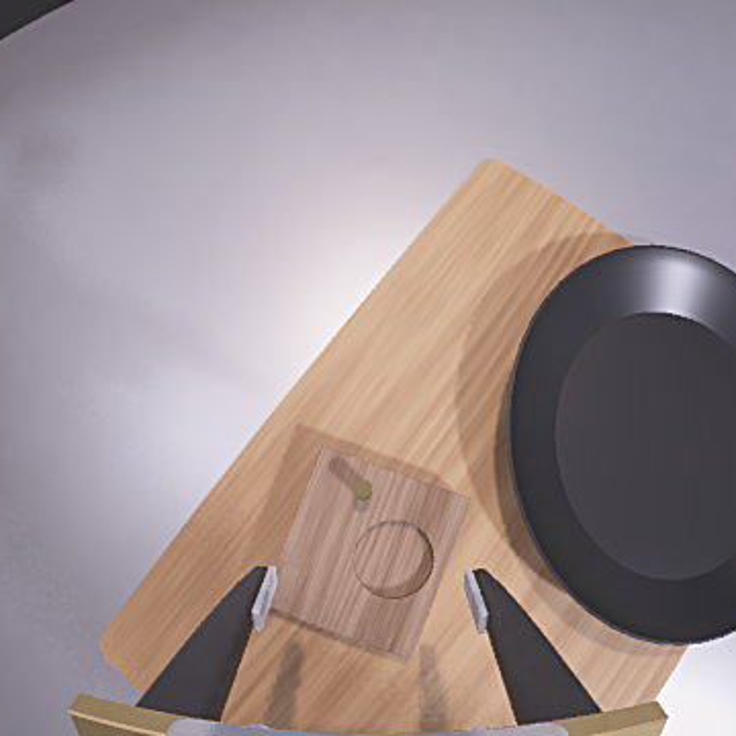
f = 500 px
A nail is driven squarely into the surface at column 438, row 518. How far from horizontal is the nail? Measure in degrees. 90 deg
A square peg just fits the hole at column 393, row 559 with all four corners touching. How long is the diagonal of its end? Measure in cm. 3.7 cm
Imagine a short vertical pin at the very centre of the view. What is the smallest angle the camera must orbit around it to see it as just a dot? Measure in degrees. 18 deg
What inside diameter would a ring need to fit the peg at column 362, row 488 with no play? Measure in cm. 0.8 cm
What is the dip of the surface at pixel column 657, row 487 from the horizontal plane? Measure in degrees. 0 deg
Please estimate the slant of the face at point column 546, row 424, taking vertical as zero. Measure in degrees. 58 deg
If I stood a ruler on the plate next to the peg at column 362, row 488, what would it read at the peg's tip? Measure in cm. 1.5 cm
